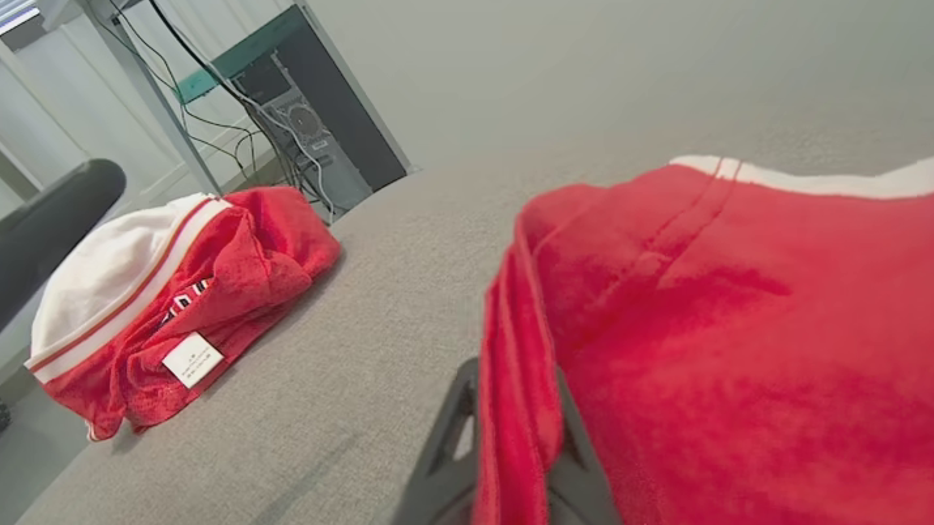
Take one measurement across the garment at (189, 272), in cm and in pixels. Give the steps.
Real size ≈ 18.9 cm
Endpoints: (53, 396), (286, 186)
Apparent size = √((286 − 53)² + (396 − 186)²) = 314 px
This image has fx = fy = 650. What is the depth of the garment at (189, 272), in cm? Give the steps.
Depth = focal length × real size / apparent size = 650 × 18.9 / 314 = 39.1 cm
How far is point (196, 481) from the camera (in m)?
0.305
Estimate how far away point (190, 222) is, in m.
0.410
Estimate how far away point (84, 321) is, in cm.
38.6
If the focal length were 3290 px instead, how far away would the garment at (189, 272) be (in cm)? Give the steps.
Depth = focal length × real size / apparent size = 3290 × 18.9 / 314 = 198.0 cm
